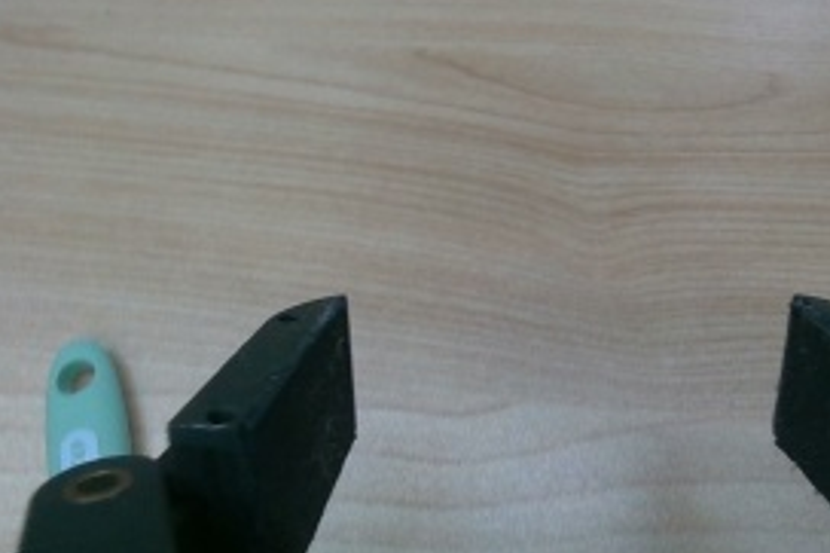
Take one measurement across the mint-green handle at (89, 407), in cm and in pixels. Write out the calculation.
True size ≈ 1.5 cm
Endpoints: (47, 407), (123, 407)
Size in pixels = 123 - 47 = 76 px
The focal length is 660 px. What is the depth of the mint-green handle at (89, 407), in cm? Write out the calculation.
Depth = focal length * true size / size in pixels = 660 * 1.5 / 76 = 13.0 cm
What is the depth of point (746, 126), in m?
0.172
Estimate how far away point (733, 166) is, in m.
0.167
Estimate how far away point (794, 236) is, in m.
0.159
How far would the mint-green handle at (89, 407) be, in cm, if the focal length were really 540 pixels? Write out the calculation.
Depth = focal length * true size / size in pixels = 540 * 1.5 / 76 = 10.7 cm
